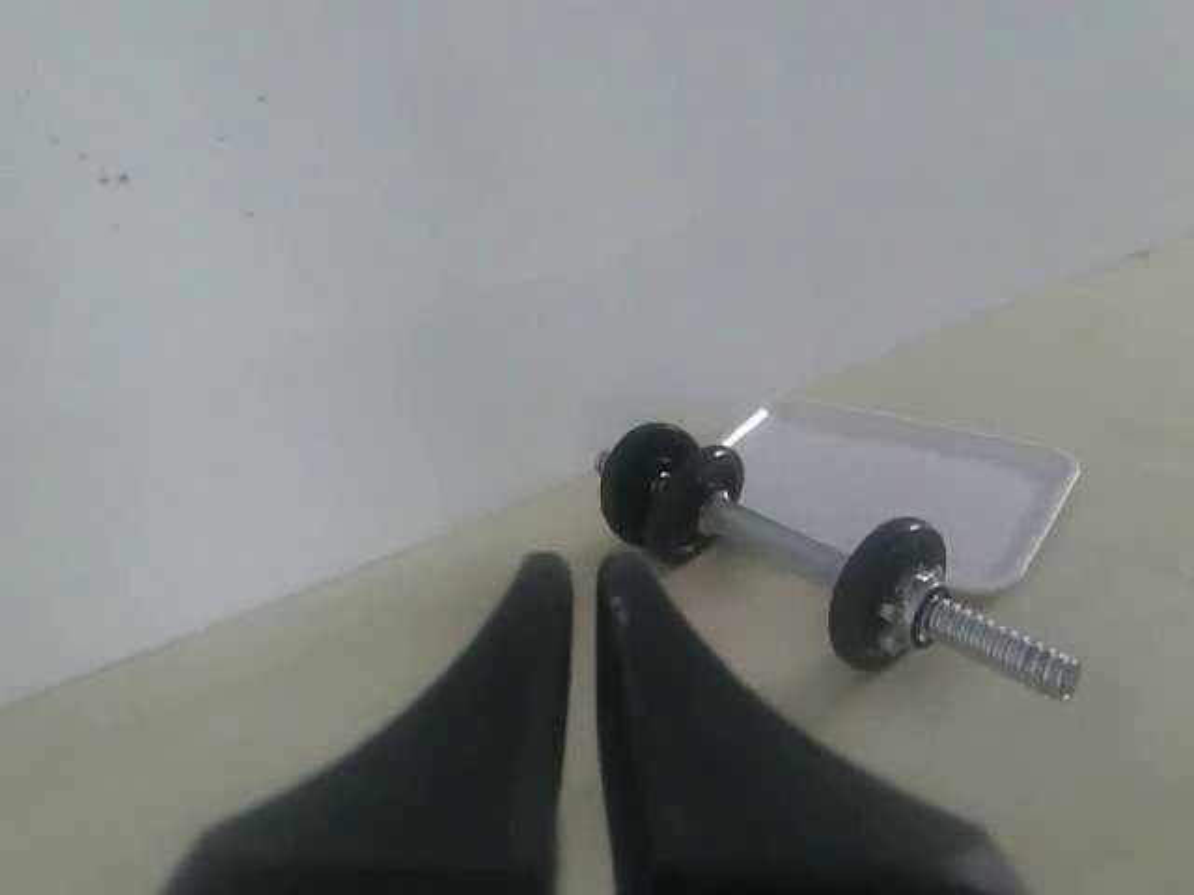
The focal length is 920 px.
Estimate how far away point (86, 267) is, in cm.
54.3
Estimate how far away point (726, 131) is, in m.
0.717
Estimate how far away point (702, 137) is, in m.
0.709
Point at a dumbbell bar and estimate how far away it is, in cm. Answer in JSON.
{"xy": [668, 489], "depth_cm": 58.0}
